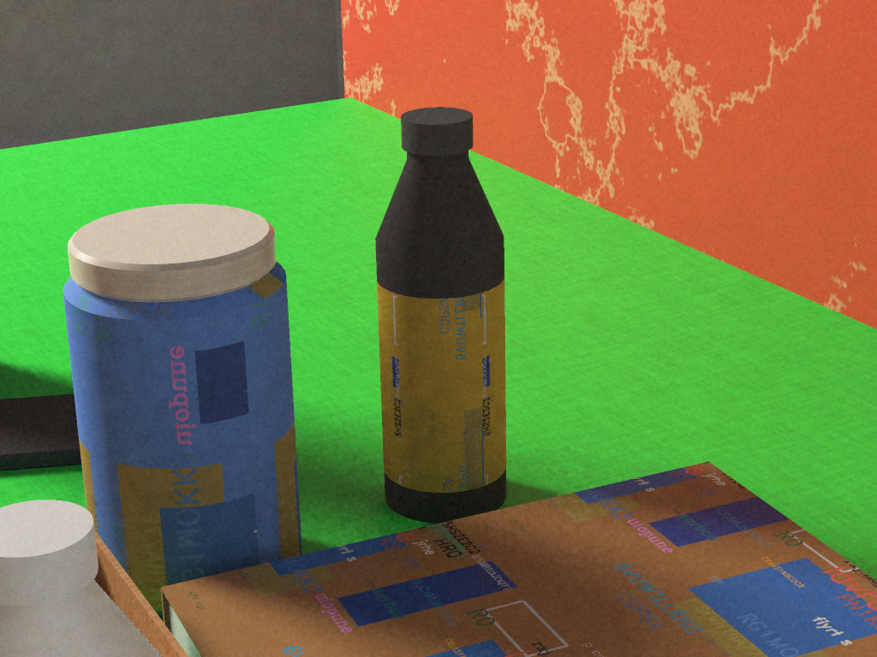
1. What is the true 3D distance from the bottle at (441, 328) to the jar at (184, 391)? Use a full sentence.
The estimated distance from the jar at (184, 391) to the bottle at (441, 328) is 126 millimeters.
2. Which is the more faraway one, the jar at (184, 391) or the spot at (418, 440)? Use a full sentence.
Of the pair the jar at (184, 391) and the spot at (418, 440), the one farther out is the spot at (418, 440).
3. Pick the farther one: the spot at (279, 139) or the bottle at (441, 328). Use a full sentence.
Between the spot at (279, 139) and the bottle at (441, 328), the more distant from the lens is the spot at (279, 139).
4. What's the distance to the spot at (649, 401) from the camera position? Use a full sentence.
Along the camera's viewing axis, the spot at (649, 401) is 871 millimeters out.
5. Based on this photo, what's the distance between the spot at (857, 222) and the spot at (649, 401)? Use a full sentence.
The distance separating the spot at (857, 222) and the spot at (649, 401) is roughly 178 millimeters.
